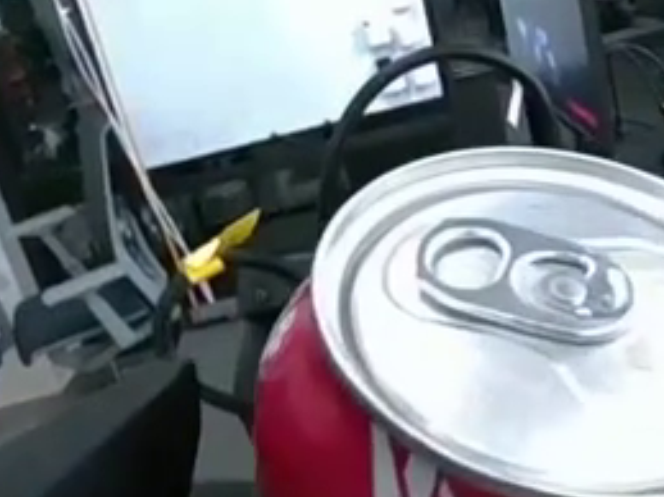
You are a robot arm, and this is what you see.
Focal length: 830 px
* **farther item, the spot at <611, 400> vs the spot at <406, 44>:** The spot at <406, 44>
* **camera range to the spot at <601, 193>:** 0.11 metres
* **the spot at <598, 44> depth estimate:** 0.88 metres
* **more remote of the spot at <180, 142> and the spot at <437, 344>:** The spot at <180, 142>
